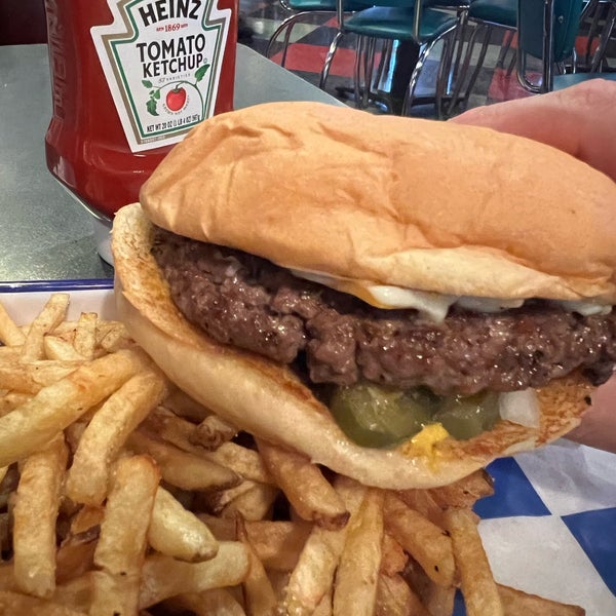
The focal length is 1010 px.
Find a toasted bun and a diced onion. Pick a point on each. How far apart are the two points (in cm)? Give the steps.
Toasted bun: at (289, 397), depth ≈ 21.5 cm
Diced onion: at (520, 408), depth ≈ 23.0 cm
Gap across the image ≈ 5.3 cm
Depth gap = 23.0 − 21.5 = 1.5 cm
Distance = √(gap across the image² + depth gap²) = √(5.3² + 1.5²) = 5.5 cm
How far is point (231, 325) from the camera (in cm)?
21.4
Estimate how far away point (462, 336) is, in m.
0.215
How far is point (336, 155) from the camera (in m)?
0.215
